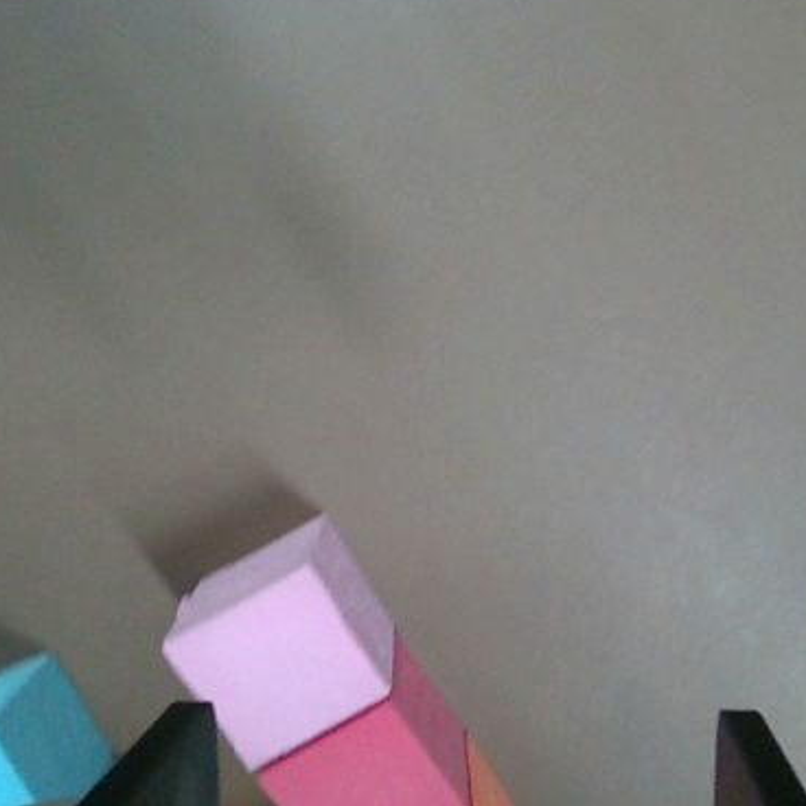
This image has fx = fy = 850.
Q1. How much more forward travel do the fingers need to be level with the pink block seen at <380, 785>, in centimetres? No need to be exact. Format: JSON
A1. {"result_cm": 15}

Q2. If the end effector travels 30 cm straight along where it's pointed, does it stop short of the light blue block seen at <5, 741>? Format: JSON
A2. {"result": false}

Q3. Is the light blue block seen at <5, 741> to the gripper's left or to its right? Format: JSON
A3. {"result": "left"}

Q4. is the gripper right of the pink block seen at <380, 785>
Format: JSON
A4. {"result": true}

